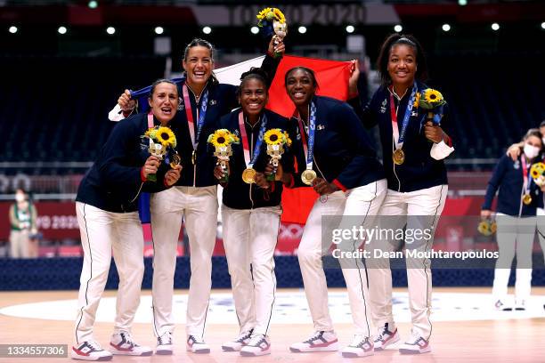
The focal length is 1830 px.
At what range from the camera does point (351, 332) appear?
1483cm

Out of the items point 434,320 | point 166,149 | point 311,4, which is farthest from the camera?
point 311,4

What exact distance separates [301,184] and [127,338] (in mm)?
1644

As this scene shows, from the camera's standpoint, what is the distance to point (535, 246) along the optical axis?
2286 cm

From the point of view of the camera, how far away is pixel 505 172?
62.8 ft

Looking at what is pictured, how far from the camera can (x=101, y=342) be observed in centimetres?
1380

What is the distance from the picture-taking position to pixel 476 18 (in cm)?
4753

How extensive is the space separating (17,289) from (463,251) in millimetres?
6675

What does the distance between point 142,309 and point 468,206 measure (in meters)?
7.23

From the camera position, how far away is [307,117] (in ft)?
41.4

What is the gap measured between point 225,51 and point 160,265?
34.7 meters

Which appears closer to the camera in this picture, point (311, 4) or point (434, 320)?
point (434, 320)

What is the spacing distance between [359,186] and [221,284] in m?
12.5

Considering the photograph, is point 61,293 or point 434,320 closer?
point 434,320

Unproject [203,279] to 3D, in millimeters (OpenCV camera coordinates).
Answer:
(-490, 698, 13008)

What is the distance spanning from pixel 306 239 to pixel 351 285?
47cm

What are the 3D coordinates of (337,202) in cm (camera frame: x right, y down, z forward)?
(45, 14, 1269)

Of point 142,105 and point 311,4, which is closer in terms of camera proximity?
point 142,105

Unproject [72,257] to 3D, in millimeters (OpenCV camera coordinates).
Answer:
(-2713, 1033, 24875)

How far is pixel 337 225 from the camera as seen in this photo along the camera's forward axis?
41.5 feet

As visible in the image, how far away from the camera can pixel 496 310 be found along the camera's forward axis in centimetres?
1853

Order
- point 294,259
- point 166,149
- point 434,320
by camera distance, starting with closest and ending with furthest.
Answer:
1. point 166,149
2. point 434,320
3. point 294,259

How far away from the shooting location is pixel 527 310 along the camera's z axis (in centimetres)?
1844
